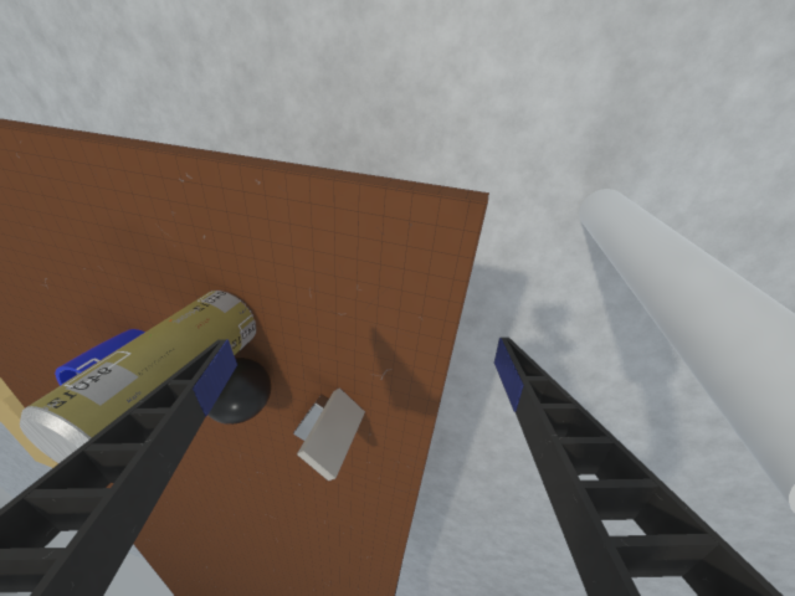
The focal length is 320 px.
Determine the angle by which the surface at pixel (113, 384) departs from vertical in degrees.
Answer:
0°
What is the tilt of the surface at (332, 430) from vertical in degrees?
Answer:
0°
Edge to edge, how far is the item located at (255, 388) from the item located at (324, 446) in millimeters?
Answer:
52 mm
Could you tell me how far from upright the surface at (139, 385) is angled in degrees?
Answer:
0°
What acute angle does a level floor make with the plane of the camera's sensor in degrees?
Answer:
34°
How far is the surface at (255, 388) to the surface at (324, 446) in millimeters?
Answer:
78 mm
